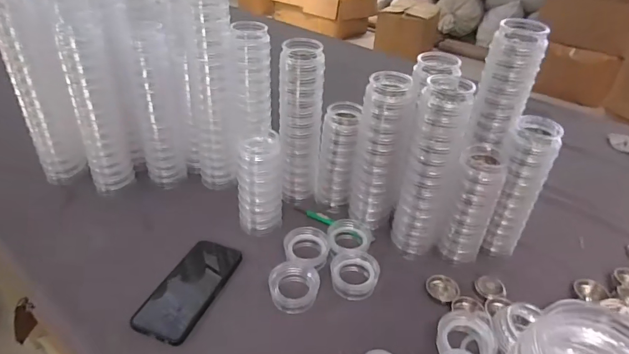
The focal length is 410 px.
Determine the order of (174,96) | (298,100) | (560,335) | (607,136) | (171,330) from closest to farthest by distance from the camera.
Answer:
(560,335) → (171,330) → (298,100) → (174,96) → (607,136)

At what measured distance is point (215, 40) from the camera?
627 mm

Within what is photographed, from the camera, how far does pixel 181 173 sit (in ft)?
2.580

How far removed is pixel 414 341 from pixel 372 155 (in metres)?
0.266

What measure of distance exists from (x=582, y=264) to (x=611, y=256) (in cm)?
6.2

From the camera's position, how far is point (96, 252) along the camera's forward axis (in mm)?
633

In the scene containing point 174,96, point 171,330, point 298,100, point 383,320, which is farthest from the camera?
point 174,96

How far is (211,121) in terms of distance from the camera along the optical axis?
2.279ft

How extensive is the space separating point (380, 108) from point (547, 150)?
0.237 metres

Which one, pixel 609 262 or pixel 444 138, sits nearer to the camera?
pixel 444 138

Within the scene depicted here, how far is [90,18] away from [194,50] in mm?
165

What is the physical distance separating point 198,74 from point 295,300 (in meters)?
0.380

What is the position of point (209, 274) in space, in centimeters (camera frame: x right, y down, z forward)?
(-15.0, 14.0, 58.9)

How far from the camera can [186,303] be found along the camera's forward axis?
0.549 meters

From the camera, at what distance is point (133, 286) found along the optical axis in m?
0.580

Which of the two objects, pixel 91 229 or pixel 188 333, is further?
pixel 91 229

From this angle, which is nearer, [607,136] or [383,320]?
[383,320]

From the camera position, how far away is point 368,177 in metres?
0.641

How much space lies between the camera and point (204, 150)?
29.37 inches

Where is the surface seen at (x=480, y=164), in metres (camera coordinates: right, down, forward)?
(0.228, -0.017, 0.565)

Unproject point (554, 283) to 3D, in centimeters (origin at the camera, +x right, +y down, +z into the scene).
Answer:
(37.1, 16.5, 63.8)

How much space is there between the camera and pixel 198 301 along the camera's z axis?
1.826 ft

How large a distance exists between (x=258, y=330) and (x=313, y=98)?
0.351 m
